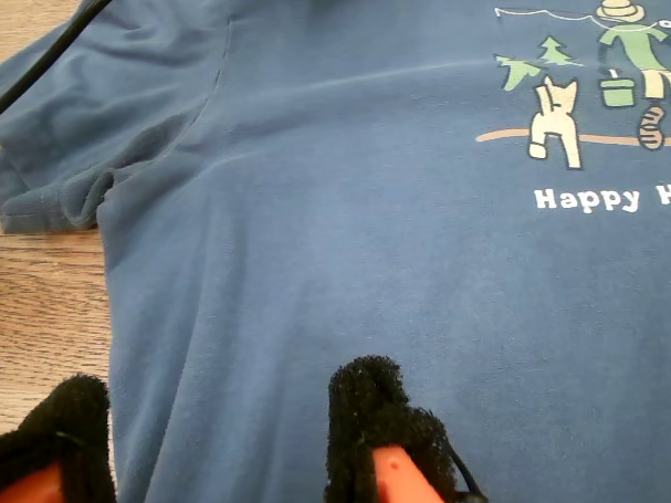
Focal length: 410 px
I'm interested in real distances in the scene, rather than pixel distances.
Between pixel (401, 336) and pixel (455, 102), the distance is 11.1 cm.
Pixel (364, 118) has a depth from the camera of 19.4 cm.
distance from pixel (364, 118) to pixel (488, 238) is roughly 7.7 cm
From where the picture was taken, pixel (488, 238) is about 17.1 cm away.
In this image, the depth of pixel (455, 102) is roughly 19.4 cm.
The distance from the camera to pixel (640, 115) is 18.5 cm.
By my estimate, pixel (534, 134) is 18.8 cm from the camera.
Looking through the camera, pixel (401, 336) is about 15.5 cm away.
